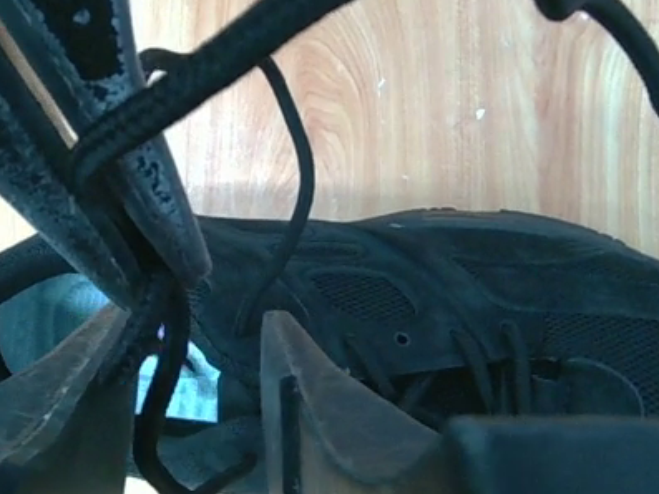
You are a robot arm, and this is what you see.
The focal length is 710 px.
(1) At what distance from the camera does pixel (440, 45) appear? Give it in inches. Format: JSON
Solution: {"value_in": 11.4}
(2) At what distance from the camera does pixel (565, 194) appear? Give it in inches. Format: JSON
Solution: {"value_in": 11.0}
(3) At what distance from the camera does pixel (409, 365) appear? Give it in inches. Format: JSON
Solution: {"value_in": 7.8}
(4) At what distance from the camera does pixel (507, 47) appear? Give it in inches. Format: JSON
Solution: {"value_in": 11.2}
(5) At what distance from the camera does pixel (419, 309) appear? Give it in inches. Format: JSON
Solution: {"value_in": 8.2}
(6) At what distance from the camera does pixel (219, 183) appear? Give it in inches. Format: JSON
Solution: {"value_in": 11.8}
